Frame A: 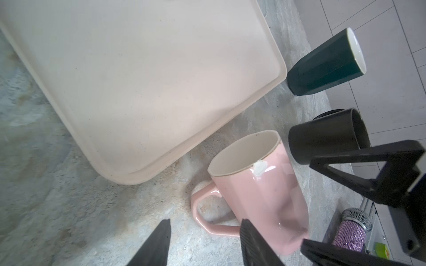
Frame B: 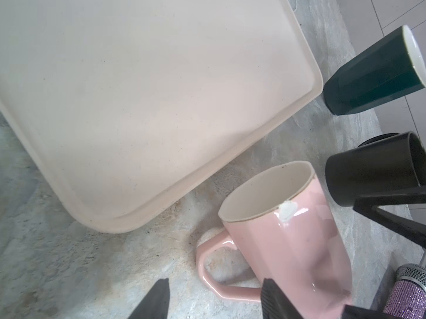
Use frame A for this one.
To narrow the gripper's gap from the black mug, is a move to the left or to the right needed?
right
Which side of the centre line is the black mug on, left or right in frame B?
right
